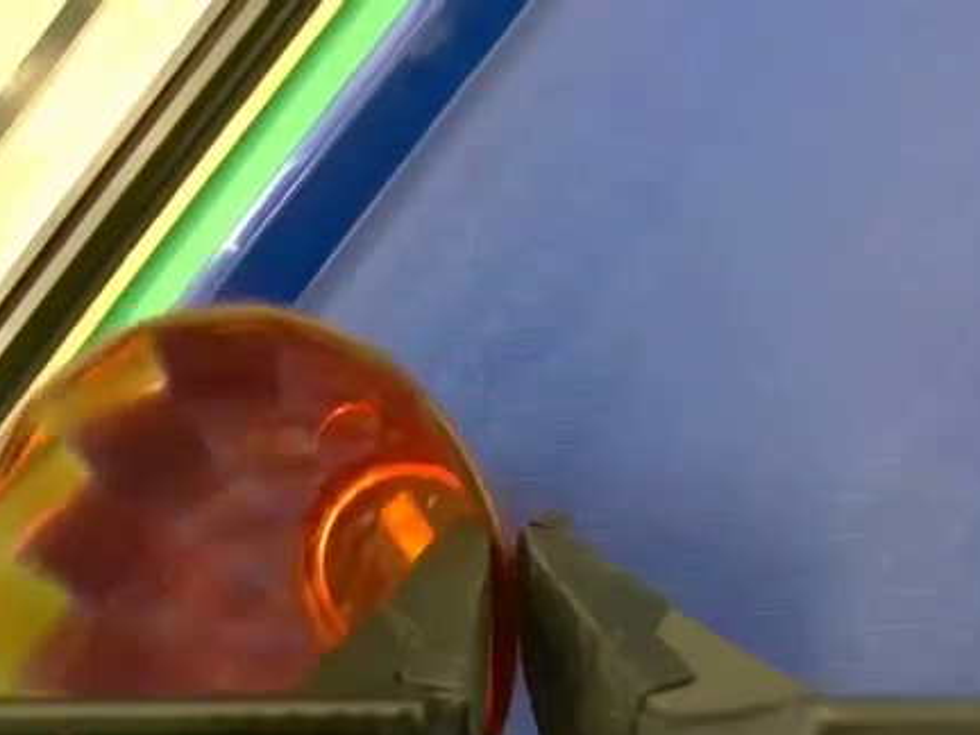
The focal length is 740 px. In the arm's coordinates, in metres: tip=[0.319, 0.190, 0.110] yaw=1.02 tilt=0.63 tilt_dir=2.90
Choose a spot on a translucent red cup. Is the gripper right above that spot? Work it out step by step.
Translucent red cup: at (227, 511)
Spot straight below the gripper: (551, 569)
Gap right in the picture ≈ -0.046 m
Gap up in the picture ≈ 0.006 m
Picture right, in the arm's axes = (cos(yaw), sin(yaw)) = (cos(1.02), sin(1.02)) = (0.523, 0.852)
Picture up, in the arm's axes = (-sin(yaw), cos(yaw)) = (-0.852, 0.523)
Move = gap right × picture right + gap up × picture up = -0.046 × (0.523, 0.852) + 0.006 × (-0.852, 0.523) = (-0.029, -0.036) m
New position = tip + move = (0.319, 0.190) + (-0.029, -0.036) = (0.290, 0.154) m
Length of the move = √((-0.029)² + (-0.036)²) = 0.046 m
Lined up (within 0.02 m)? 0.046 ≥ 0.02, so no
